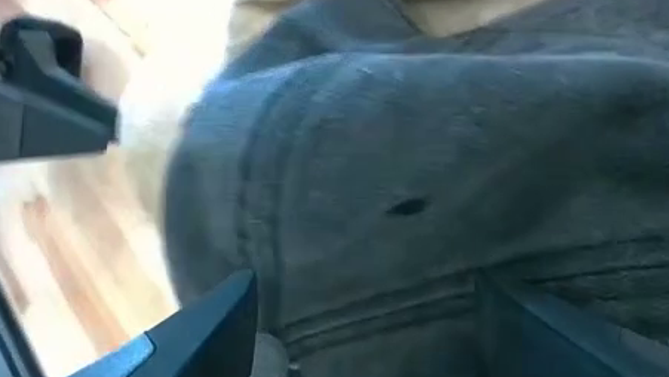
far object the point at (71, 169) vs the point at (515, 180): point at (71, 169)
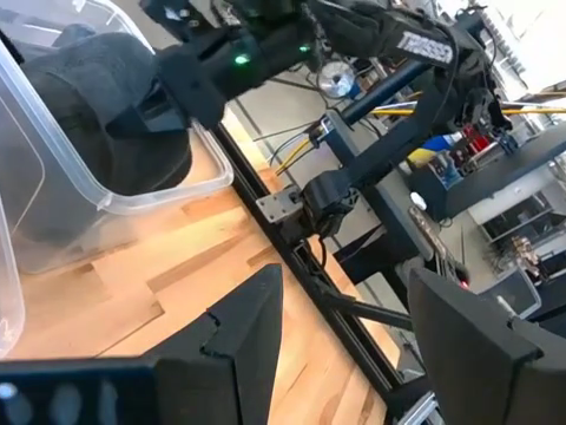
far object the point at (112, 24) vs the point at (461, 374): point at (112, 24)
